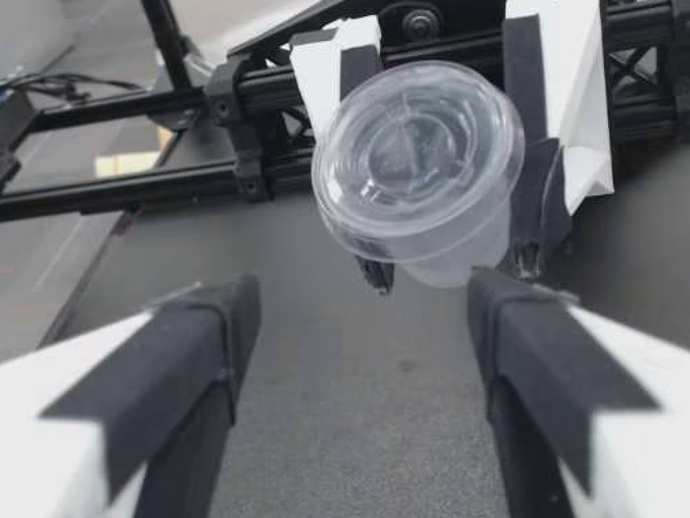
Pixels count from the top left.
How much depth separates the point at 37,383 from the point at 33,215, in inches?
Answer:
26.3
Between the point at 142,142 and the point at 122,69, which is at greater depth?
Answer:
point at 122,69
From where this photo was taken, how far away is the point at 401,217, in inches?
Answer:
7.2
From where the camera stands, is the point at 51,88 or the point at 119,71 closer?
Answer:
point at 51,88
